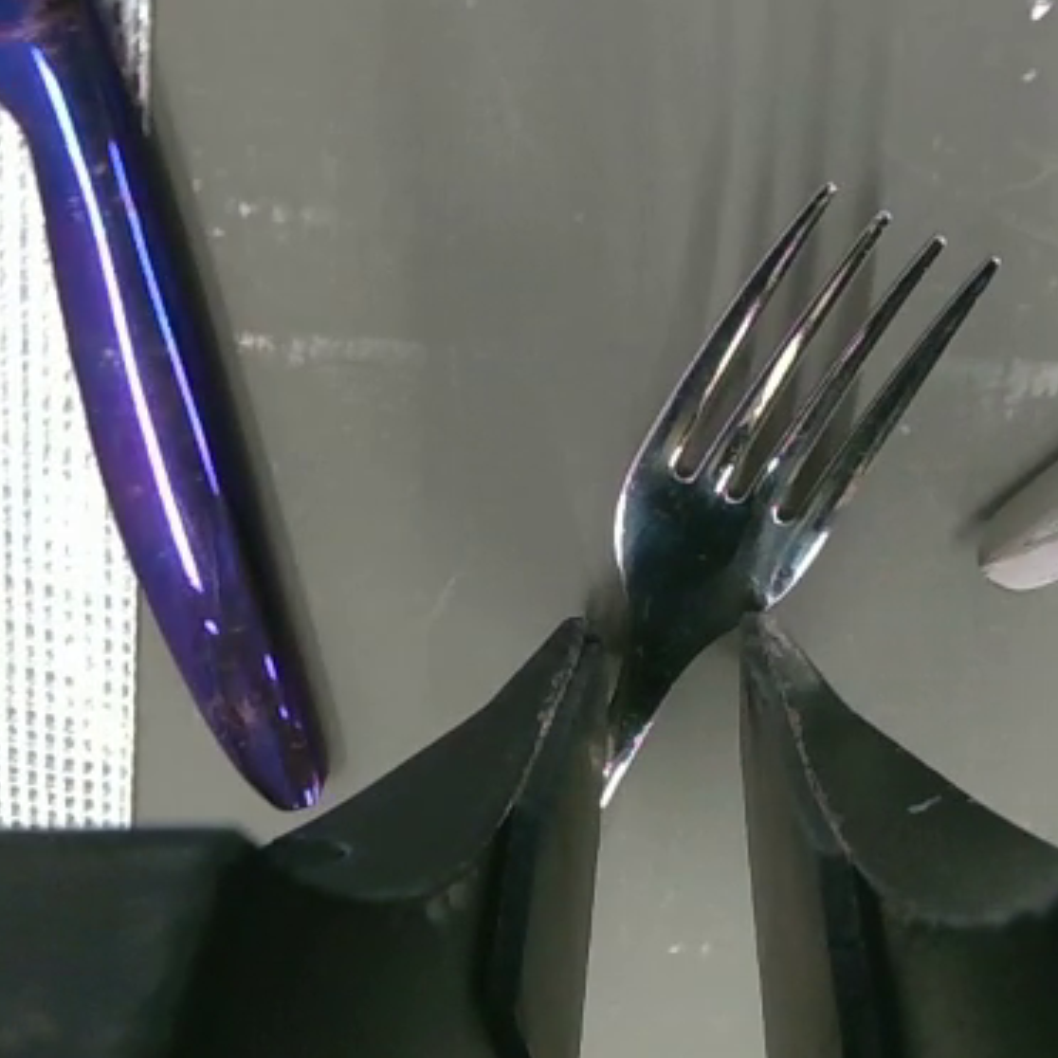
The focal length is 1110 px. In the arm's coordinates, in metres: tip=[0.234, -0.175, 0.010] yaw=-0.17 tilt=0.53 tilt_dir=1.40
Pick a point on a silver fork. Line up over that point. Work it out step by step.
Silver fork: at (715, 533)
Spot straight below the gripper: (670, 642)
Offset right in the picture ~ 0.006 m
Offset up in the picture ~ 0.017 m
Picture right, in the arm's axes = (cos(yaw), sin(yaw)) = (cos(-0.17), sin(-0.17)) = (0.986, -0.169)
Picture up, in the arm's axes = (-sin(yaw), cos(yaw)) = (0.169, 0.986)
Move = offset right * picture right + offset up * picture up = 0.006 * (0.986, -0.169) + 0.017 * (0.169, 0.986) = (0.009, 0.016) m
Goal = tip + move = (0.234, -0.175) + (0.009, 0.016) = (0.243, -0.159) m
Distance to move = sqrt(0.009**2 + 0.016**2) = 0.018 m
Lined up before moving (within 0.02 m)? 0.018 < 0.02, so yes
